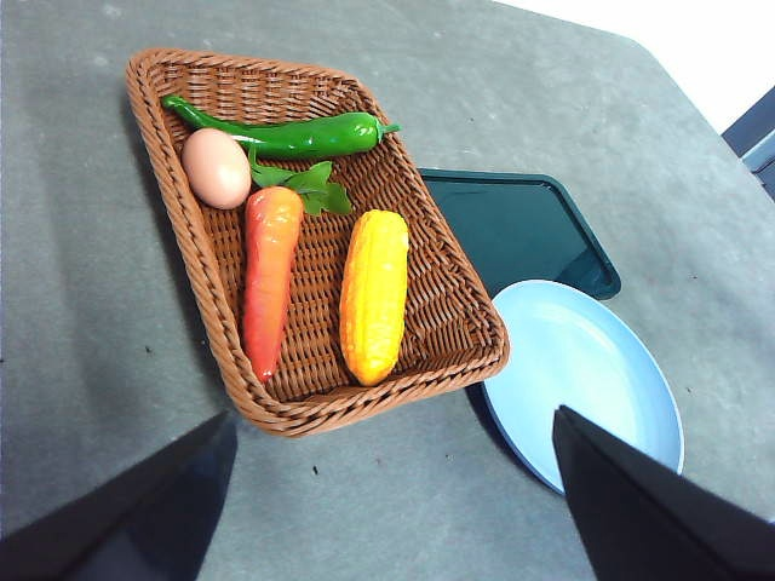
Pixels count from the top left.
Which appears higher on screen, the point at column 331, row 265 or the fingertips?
The point at column 331, row 265.
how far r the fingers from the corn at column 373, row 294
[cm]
24.2 centimetres.
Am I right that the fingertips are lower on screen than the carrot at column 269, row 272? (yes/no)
Yes.
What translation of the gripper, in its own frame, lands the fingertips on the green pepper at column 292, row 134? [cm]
Left by 8.3 centimetres; up by 3.5 centimetres; forward by 34.2 centimetres.
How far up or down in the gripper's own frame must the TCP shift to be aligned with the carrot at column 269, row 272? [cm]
Down by 4.1 centimetres.
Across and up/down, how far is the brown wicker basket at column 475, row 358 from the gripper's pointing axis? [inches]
Right by 2.0 inches; down by 3.9 inches.
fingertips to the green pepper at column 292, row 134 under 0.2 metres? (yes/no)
No.
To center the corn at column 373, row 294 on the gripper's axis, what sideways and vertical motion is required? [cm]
Left by 1.6 centimetres; down by 5.8 centimetres.
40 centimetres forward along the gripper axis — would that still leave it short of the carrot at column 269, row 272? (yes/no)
No.
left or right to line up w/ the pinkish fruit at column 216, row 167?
Left.
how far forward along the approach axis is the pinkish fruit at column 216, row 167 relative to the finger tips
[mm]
273 millimetres.
